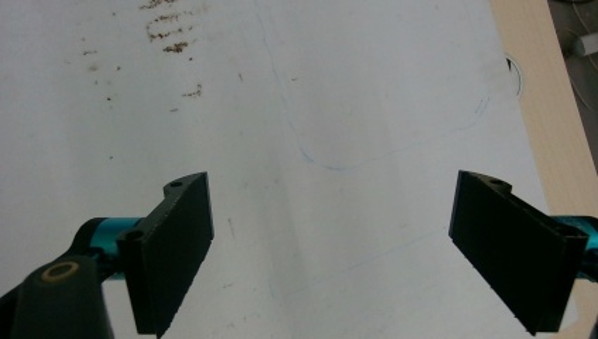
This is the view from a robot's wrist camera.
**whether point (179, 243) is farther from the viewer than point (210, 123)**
no

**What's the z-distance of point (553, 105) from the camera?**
30.6cm

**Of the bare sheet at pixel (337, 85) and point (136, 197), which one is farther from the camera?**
the bare sheet at pixel (337, 85)

